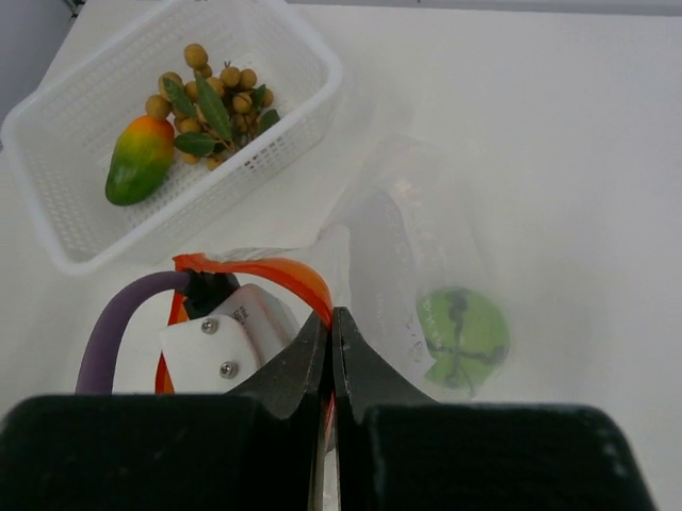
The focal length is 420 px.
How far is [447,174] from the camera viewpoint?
466mm

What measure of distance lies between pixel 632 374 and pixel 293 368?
39.0 cm

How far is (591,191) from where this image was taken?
1.398ft

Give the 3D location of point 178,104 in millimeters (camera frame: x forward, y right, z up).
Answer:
(457, -179, 170)

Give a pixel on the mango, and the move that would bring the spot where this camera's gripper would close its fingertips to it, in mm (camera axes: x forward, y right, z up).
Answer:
[139,159], offset (334, -231, 137)

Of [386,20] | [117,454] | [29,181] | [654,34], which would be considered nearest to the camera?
[117,454]

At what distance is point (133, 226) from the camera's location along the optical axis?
52.0 cm

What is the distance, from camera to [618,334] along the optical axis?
37.6 centimetres

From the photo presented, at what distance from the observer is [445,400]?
0.39m

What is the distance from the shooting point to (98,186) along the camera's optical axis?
0.54 m

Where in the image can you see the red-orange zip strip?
[273, 268]

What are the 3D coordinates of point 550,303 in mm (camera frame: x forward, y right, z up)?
(397, 201, -43)

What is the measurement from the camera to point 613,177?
1.400ft

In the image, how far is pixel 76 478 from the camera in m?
0.03

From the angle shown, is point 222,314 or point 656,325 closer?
point 222,314

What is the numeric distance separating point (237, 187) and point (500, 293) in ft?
0.97

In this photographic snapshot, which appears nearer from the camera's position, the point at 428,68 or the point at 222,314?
the point at 222,314

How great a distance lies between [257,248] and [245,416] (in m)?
0.45

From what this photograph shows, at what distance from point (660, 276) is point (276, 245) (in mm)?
385
